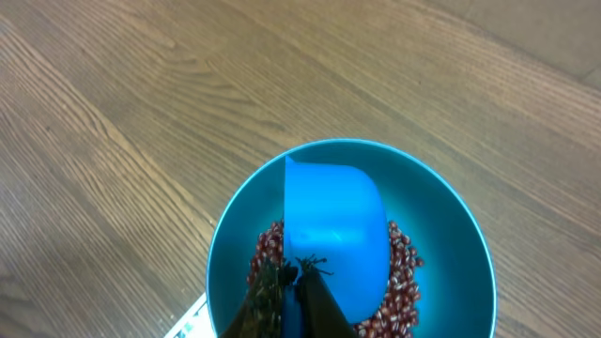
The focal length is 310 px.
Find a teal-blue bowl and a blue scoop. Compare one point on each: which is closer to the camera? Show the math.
Teal-blue bowl: at (424, 205), depth ≈ 21.6 cm
Blue scoop: at (334, 215), depth ≈ 12.2 cm
Comparison: 12.2 < 21.6
Closer to the camera: blue scoop
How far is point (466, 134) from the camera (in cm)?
31.4
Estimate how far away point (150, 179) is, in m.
0.314
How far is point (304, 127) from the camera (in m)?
0.327
